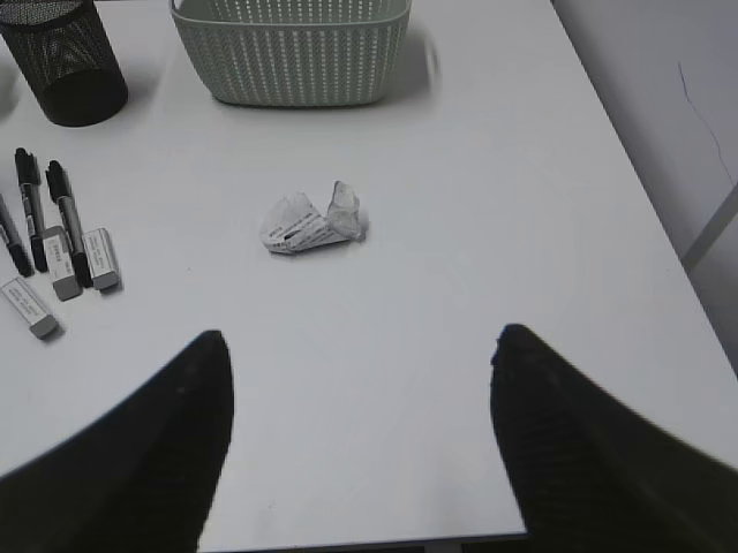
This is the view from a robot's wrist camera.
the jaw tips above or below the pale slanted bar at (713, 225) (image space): Below.
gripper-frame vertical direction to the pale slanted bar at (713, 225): Down.
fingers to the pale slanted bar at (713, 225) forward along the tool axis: 305 mm.
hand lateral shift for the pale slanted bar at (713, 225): 274 mm to the right.
